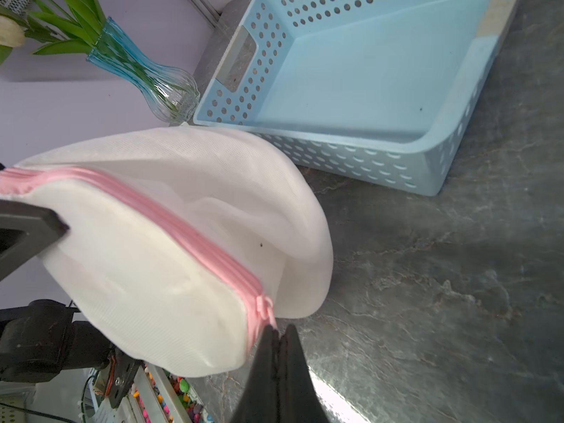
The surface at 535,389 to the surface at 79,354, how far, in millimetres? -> About 498 mm, straight-line.
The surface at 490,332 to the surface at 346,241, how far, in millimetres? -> About 107 mm, straight-line.
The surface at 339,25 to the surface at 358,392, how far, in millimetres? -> About 381 mm, straight-line.
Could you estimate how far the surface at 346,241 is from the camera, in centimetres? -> It's 22.0 cm away.
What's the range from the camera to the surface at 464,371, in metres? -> It's roughly 0.150 m from the lens.
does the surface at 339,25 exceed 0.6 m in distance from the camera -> Nope
